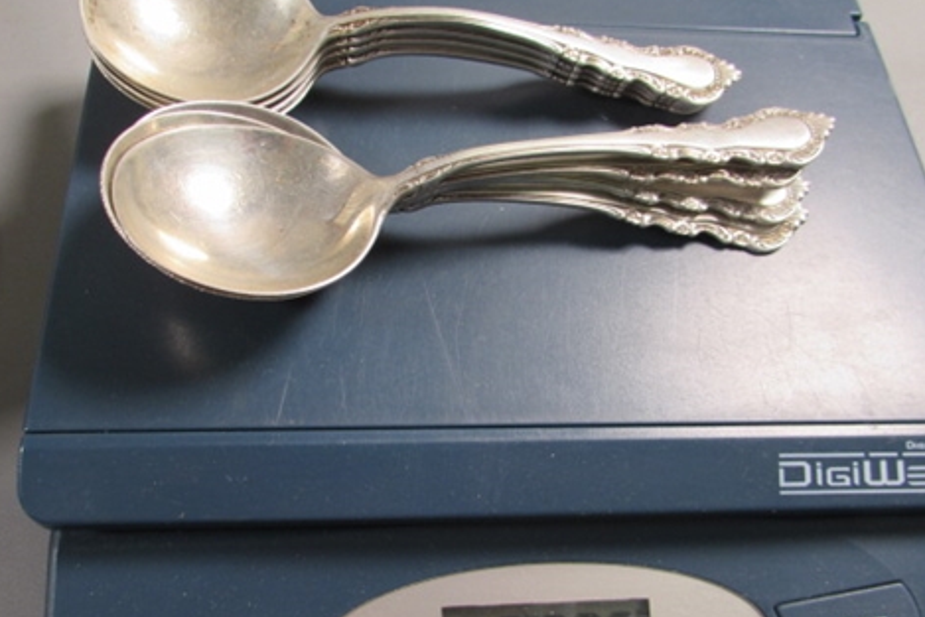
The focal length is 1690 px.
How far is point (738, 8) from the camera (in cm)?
34.8
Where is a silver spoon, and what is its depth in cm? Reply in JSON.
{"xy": [344, 205], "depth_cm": 30.3}
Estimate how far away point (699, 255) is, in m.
0.311
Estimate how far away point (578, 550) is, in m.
0.295
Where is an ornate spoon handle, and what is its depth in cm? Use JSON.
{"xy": [638, 156], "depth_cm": 30.8}
